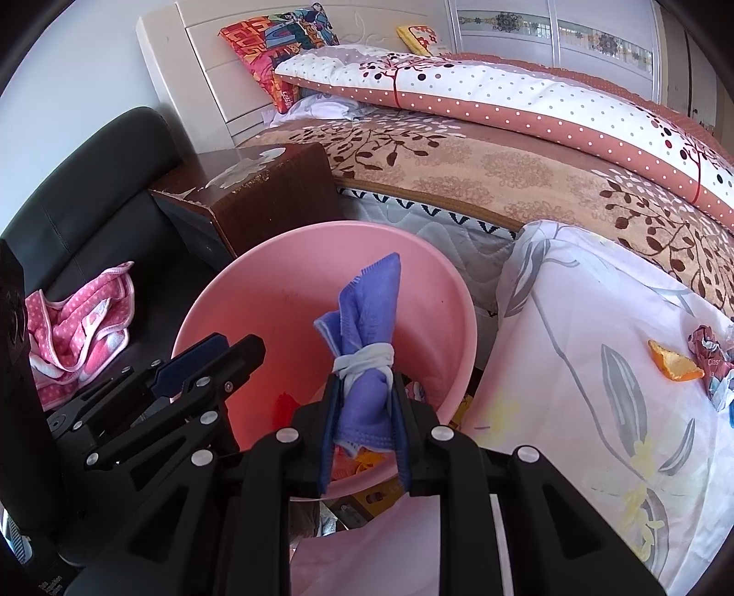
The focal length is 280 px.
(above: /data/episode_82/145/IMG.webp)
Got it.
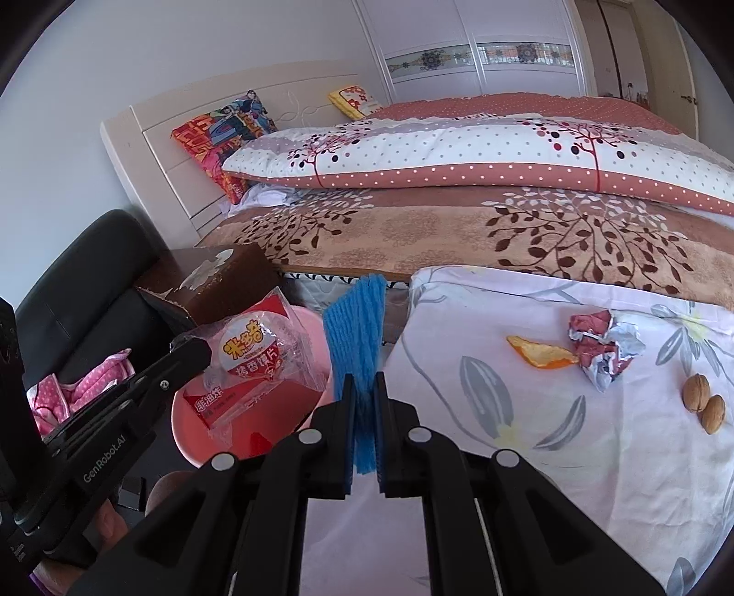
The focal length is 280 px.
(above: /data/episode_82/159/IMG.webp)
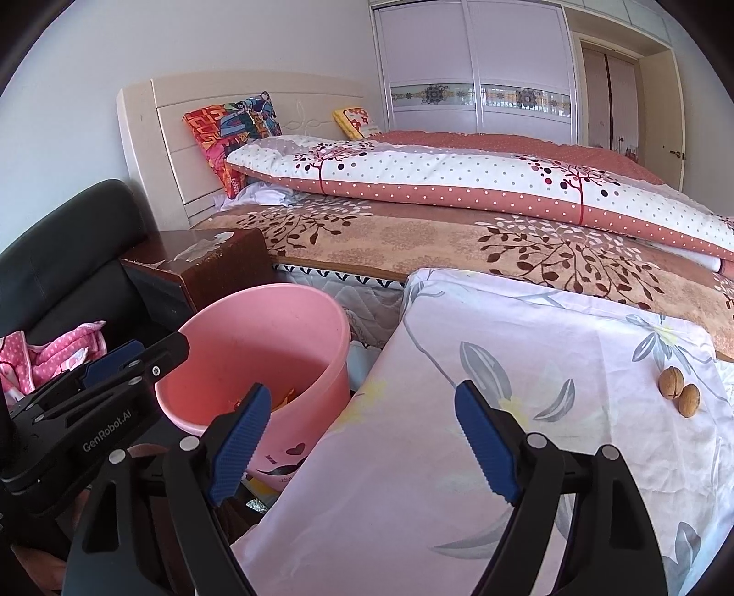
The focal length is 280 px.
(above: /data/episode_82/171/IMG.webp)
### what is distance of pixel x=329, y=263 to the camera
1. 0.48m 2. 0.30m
1

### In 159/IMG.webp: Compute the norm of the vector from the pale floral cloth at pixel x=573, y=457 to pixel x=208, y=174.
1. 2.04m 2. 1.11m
2

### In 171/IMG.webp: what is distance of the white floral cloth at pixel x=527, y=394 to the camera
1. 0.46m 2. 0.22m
2

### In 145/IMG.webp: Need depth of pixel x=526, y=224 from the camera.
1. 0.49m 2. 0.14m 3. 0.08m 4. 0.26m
4

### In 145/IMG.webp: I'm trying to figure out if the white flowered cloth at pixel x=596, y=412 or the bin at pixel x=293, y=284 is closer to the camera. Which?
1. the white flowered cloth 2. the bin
1

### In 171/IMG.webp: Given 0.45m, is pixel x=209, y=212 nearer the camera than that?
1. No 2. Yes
1

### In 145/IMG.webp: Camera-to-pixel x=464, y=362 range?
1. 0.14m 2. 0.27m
1

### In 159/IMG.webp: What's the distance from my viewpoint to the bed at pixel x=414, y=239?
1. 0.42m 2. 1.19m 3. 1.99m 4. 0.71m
1

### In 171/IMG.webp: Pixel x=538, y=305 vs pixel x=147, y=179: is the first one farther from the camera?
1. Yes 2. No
2

